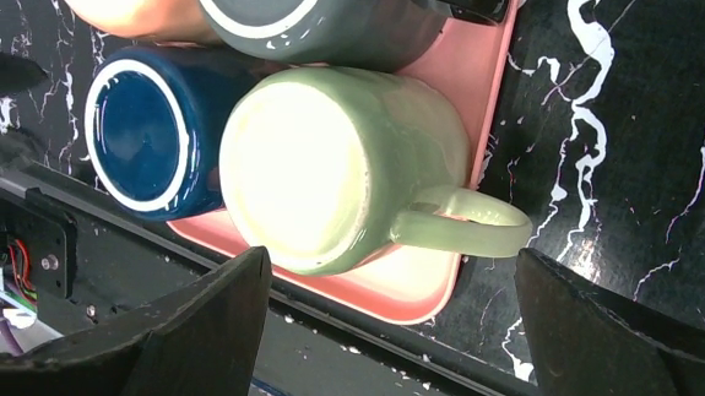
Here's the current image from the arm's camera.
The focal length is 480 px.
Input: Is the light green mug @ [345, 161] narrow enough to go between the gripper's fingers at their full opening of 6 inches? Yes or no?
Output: Yes
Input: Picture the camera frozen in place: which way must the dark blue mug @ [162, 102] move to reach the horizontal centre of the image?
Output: Right
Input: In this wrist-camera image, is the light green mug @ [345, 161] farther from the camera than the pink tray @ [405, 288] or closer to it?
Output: Closer
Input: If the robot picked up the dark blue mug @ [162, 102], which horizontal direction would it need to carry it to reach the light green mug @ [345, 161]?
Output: Right
